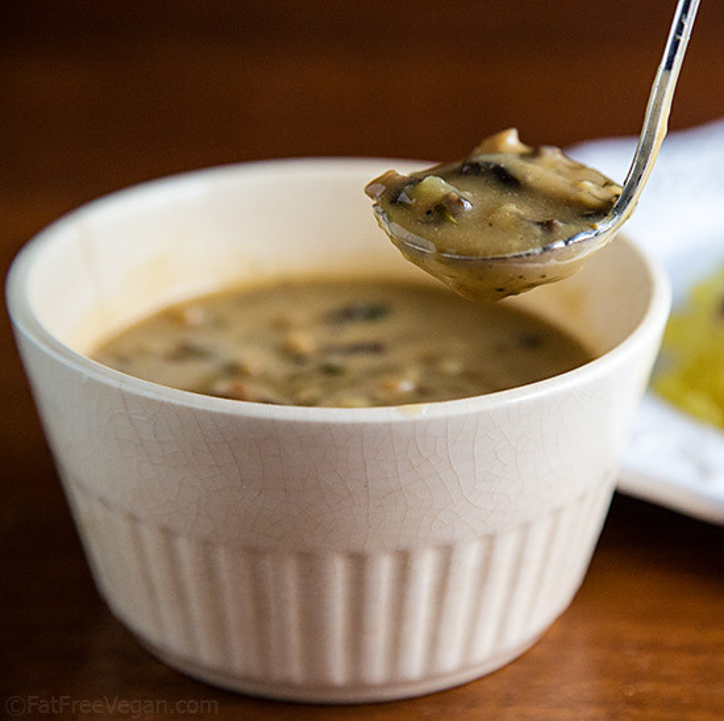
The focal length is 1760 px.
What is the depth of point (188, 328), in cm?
37.0
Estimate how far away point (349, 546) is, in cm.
29.3
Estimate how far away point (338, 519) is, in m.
0.289
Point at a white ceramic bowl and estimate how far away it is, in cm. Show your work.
Location: (319, 486)
Endpoints: (13, 323), (587, 559)
Size in pixels = √((587 − 13)² + (559 − 323)²) = 621 px
Real size ≈ 10.7 cm
Depth = focal length × real size / size in pixels = 1760 × 10.7 / 621 = 30.3 cm
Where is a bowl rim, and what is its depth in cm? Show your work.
Location: (269, 409)
Endpoints: (5, 283), (658, 330)
Size in pixels = √((658 − 5)² + (330 − 283)²) = 655 px
Real size ≈ 11.3 cm
Depth = focal length × real size / size in pixels = 1760 × 11.3 / 655 = 30.4 cm
